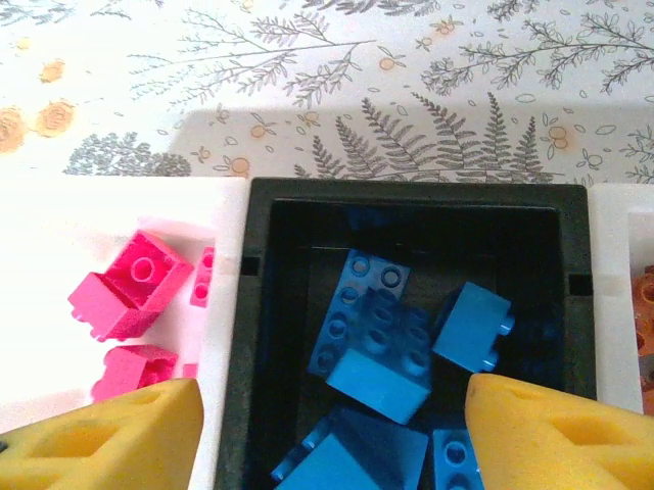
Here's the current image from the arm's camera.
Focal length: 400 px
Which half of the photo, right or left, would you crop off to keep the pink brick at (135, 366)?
right
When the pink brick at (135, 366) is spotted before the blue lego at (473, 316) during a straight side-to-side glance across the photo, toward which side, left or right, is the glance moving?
right
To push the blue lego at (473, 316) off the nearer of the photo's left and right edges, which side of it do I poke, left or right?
left
